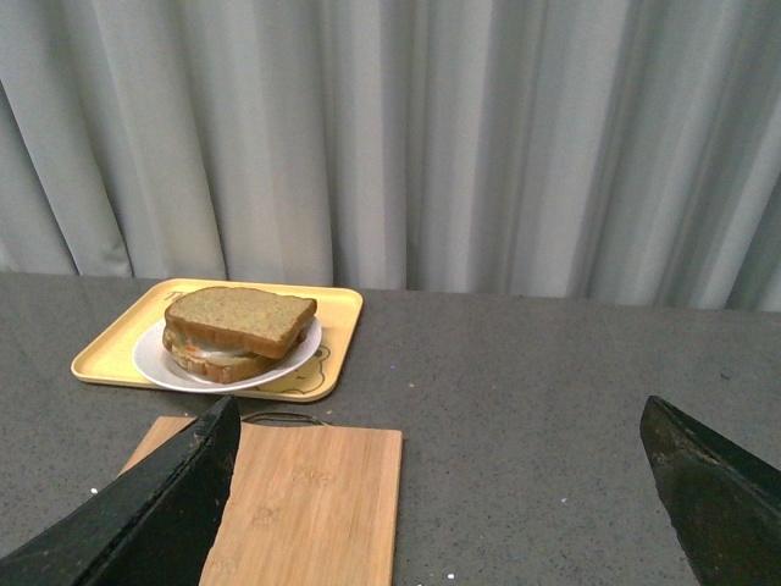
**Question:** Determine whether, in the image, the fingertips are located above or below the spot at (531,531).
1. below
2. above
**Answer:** 2

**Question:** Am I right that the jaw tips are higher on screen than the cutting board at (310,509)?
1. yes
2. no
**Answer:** 1

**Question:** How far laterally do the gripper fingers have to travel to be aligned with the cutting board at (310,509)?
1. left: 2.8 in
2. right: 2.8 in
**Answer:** 1

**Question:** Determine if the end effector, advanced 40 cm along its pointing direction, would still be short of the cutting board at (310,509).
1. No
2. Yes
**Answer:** 1

